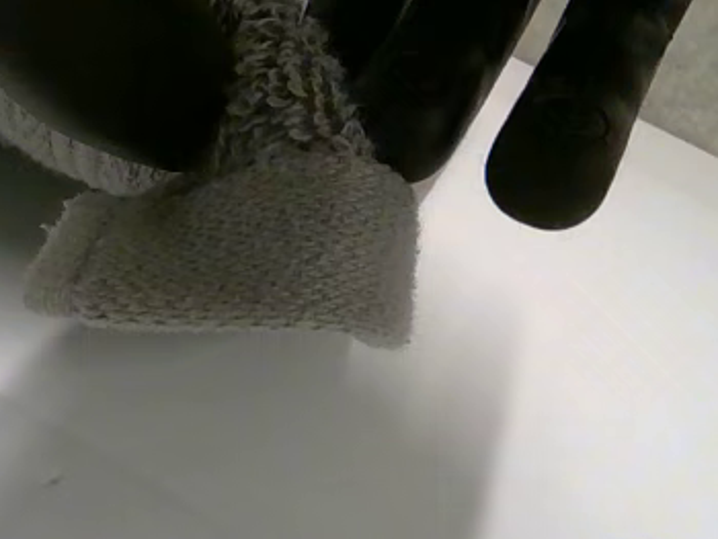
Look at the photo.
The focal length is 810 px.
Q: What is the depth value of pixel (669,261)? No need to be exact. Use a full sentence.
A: From the viewpoint of this photo, pixel (669,261) is 356 mm away.
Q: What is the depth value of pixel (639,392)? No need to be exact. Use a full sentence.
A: From the viewpoint of this photo, pixel (639,392) is 243 mm away.
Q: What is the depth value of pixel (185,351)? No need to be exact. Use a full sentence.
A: From the viewpoint of this photo, pixel (185,351) is 174 mm away.
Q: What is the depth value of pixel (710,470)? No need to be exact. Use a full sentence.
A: From the viewpoint of this photo, pixel (710,470) is 225 mm away.
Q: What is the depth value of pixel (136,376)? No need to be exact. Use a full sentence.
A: From the viewpoint of this photo, pixel (136,376) is 162 mm away.
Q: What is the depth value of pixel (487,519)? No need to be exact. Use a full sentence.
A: From the viewpoint of this photo, pixel (487,519) is 172 mm away.
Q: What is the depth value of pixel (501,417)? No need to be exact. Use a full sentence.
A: Along the camera's viewing axis, pixel (501,417) is 204 mm out.
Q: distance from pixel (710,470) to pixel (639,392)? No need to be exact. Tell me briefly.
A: Straight-line distance, pixel (710,470) to pixel (639,392): 28 mm.
